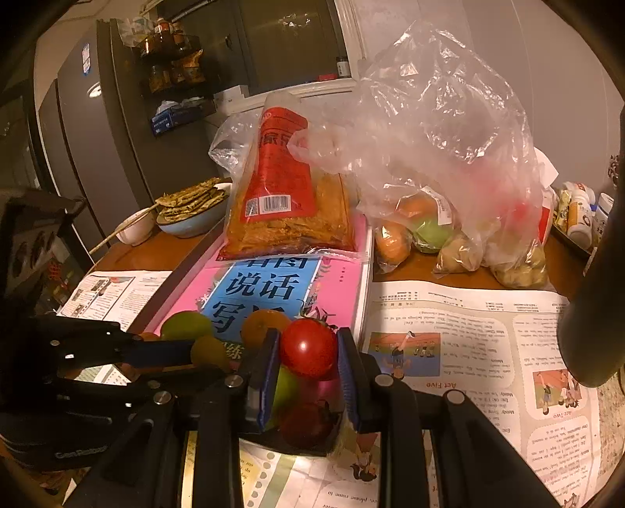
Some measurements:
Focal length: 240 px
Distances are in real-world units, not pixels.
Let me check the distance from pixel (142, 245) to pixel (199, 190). Roughly 8.0in.
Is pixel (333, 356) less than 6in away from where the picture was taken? Yes.
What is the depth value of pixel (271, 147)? Roughly 10.5in.
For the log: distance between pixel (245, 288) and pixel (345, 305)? Roughly 4.4in.
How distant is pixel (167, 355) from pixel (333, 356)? Roughly 4.3in.
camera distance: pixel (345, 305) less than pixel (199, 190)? Yes.
